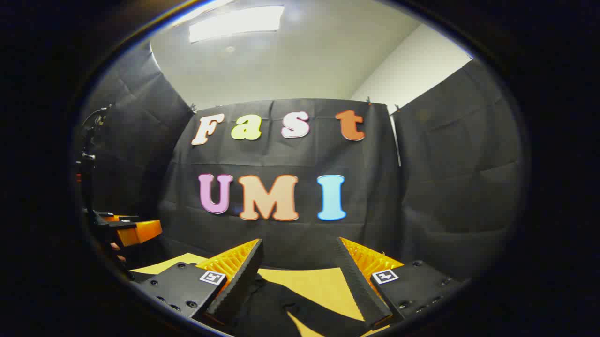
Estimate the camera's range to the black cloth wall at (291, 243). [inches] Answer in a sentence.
Relative to the camera, the black cloth wall at (291, 243) sits at a depth of 30.9 in.
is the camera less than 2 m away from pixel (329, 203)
yes
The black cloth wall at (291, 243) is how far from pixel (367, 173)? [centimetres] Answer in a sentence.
The distance of pixel (367, 173) from the black cloth wall at (291, 243) is about 61.3 cm.
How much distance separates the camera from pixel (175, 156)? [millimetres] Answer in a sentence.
From the viewpoint of this photo, pixel (175, 156) is 819 mm away.
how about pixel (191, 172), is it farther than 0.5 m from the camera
yes
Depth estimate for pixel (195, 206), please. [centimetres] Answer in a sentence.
The range from the camera to pixel (195, 206) is 80.9 cm.
